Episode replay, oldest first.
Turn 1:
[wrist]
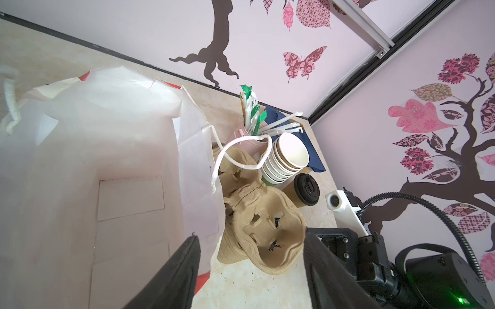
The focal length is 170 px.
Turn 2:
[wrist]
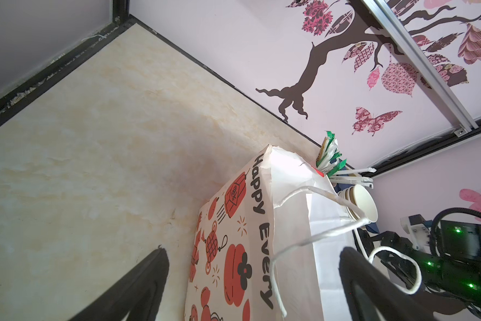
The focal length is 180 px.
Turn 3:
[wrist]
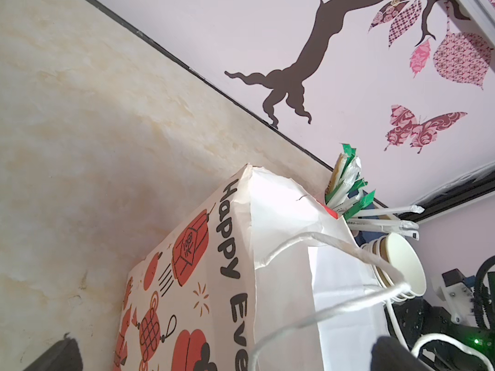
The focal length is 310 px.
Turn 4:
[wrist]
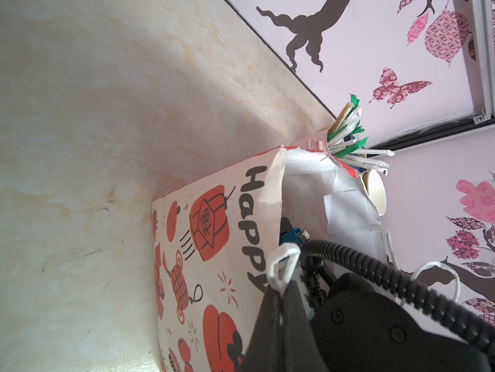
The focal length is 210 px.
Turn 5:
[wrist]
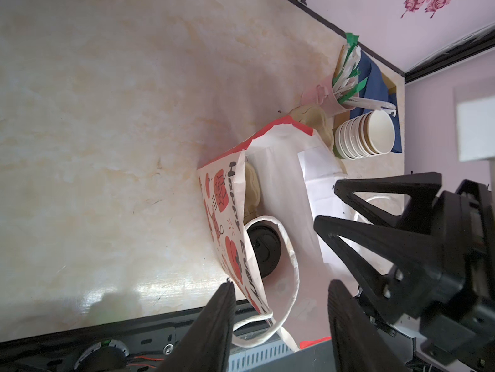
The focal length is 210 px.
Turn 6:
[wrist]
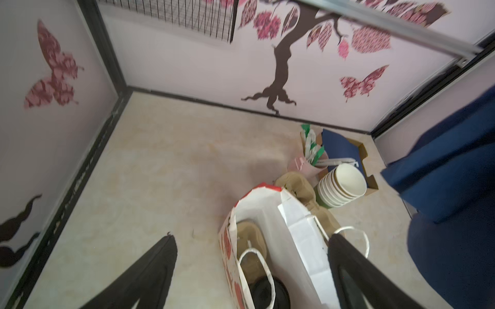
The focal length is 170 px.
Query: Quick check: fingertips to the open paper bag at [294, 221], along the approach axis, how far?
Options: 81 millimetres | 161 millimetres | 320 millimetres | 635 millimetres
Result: 161 millimetres
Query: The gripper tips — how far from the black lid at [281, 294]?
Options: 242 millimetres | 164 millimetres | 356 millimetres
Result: 356 millimetres
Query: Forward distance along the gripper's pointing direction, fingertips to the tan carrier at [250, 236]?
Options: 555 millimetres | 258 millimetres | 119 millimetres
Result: 258 millimetres
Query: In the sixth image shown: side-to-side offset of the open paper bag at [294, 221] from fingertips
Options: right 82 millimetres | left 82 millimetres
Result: right 82 millimetres
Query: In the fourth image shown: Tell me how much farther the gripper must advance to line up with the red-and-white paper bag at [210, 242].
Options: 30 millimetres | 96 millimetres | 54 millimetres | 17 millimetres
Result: 54 millimetres
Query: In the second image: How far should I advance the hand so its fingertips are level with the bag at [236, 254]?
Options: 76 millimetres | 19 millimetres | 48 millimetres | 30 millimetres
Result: 76 millimetres
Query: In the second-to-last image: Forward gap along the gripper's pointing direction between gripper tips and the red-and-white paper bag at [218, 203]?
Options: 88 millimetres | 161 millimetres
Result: 161 millimetres
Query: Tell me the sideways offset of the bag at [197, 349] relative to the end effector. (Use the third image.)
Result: Left 16 millimetres
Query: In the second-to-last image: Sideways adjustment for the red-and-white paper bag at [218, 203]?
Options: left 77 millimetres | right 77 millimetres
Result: left 77 millimetres
